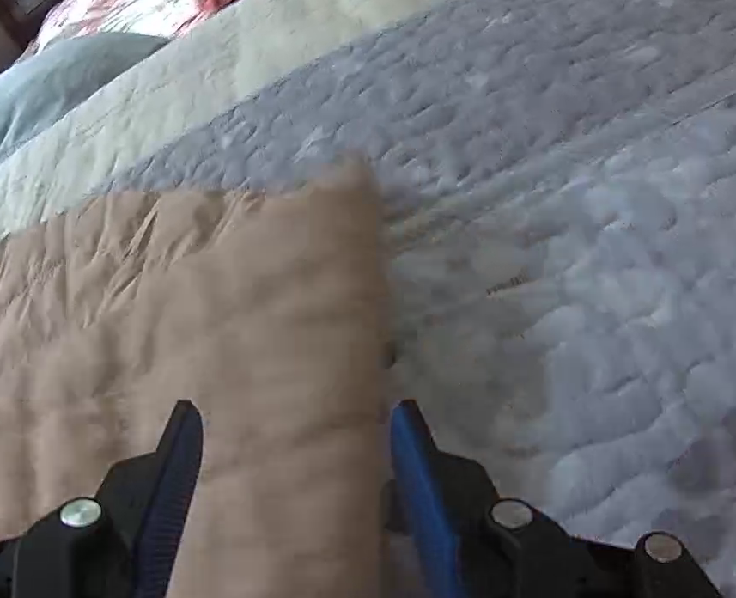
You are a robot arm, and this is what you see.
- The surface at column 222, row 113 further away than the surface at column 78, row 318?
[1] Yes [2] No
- 1
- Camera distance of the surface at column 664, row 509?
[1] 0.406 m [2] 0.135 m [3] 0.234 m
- 2
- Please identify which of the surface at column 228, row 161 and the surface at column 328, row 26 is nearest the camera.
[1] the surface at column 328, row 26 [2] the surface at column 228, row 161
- 2
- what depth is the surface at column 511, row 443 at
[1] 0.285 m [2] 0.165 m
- 2
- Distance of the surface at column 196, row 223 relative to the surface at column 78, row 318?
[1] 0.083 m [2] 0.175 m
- 1
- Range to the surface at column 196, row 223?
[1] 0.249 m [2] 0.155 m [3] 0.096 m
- 1
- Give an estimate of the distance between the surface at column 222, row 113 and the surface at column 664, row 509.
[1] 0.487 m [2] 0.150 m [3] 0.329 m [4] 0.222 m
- 3
